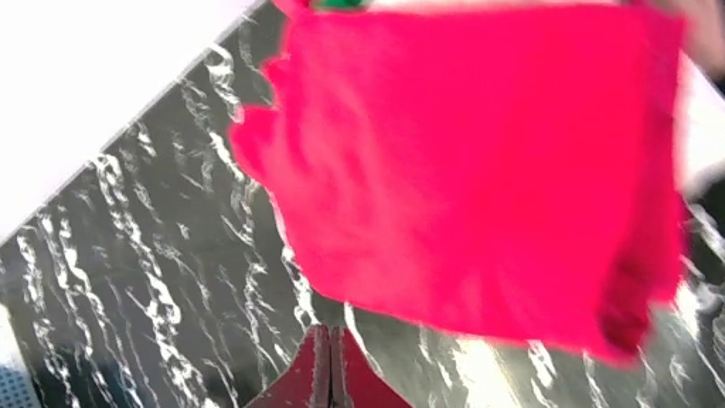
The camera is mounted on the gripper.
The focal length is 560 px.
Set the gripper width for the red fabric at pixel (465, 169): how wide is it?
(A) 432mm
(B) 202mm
B
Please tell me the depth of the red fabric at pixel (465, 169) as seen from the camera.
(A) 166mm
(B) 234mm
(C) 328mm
B
